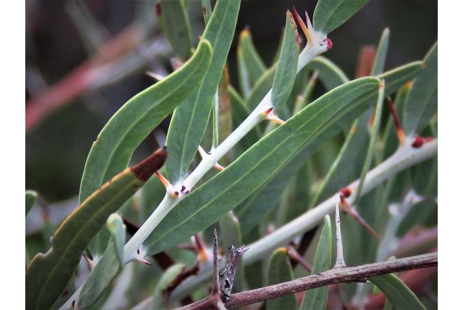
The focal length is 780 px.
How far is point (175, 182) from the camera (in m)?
0.137
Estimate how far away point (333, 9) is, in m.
0.139
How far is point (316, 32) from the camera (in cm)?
13.9
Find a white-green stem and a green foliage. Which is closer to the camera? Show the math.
White-green stem: pixel (318, 211), depth: about 17.3 cm
Green foliage: pixel (257, 164), depth: about 13.6 cm
Comparison: 13.6 < 17.3
Answer: green foliage
